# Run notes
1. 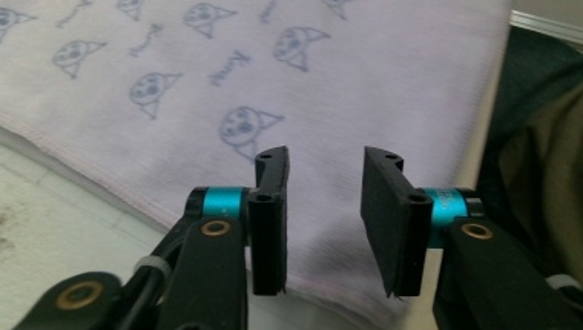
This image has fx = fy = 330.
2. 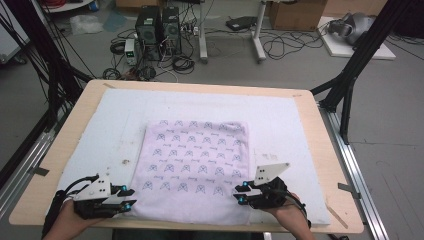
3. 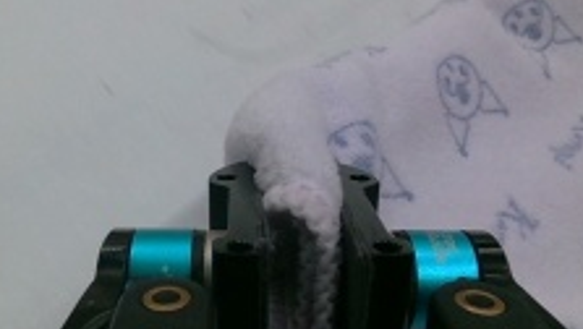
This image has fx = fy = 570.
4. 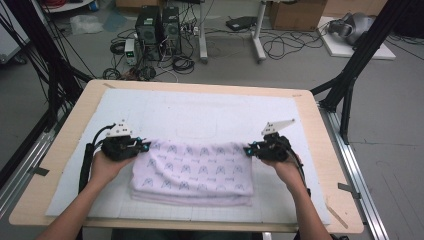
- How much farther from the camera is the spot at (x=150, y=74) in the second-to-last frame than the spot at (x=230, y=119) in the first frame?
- 3.6 cm
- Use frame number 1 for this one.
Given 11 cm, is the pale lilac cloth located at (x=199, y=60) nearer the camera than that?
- no
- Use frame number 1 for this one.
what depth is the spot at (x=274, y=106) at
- about 17.1 cm
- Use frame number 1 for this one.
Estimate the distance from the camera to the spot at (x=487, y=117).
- about 16.8 cm
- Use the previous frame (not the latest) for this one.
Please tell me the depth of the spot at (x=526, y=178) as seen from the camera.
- about 18.4 cm
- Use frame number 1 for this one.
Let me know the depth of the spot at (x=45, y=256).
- about 13.6 cm
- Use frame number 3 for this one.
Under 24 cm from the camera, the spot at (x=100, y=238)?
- yes
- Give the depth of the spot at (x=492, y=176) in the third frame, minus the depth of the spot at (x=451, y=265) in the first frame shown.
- 11.4 cm
